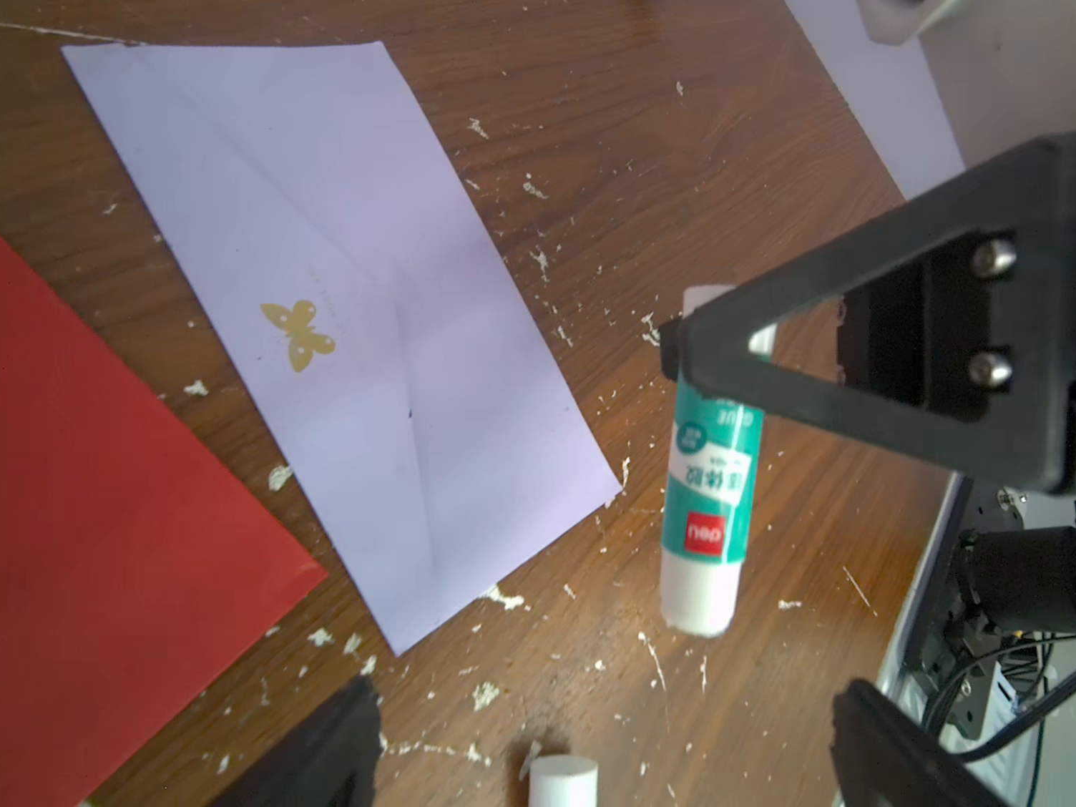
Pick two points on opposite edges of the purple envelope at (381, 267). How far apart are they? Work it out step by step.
True size ≈ 11.0 cm
Edges: (227, 353), (477, 215)
Size in pixels = sqrt((477 - 227)^2 + (353 - 215)^2) = 286 px
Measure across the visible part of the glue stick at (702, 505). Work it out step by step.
True size ≈ 2.2 cm
Edges: (665, 501), (750, 512)
Size in pixels = sqrt((750 - 665)^2 + (512 - 501)^2) = 86 px
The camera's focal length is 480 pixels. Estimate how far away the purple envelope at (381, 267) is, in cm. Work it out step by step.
Depth = focal length * true size / size in pixels = 480 * 11.0 / 286 = 18.5 cm
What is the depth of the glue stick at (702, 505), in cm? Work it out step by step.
Depth = focal length * true size / size in pixels = 480 * 2.2 / 86 = 12.3 cm
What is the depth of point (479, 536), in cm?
18.6
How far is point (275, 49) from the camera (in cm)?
19.3
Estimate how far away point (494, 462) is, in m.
0.197
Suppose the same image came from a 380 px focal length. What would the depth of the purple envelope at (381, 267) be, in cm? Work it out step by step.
Depth = focal length * true size / size in pixels = 380 * 11.0 / 286 = 14.6 cm
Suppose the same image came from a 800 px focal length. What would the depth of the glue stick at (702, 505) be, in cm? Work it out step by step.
Depth = focal length * true size / size in pixels = 800 * 2.2 / 86 = 20.5 cm
